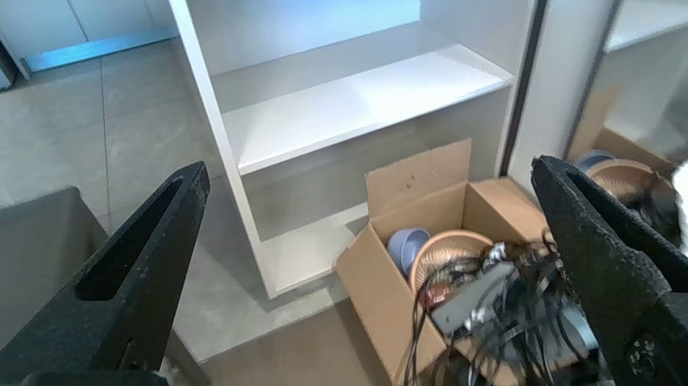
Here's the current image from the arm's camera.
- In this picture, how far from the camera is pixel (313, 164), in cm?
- Looks like 114.8 centimetres.
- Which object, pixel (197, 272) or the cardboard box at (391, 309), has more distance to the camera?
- Pixel (197, 272) is the more distant one.
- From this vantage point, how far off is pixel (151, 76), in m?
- About 1.848 metres.
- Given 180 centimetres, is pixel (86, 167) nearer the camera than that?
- Yes
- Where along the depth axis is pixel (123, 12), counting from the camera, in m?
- About 1.943 metres from the camera.
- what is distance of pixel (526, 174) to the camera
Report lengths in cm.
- Approximately 89.3 centimetres.
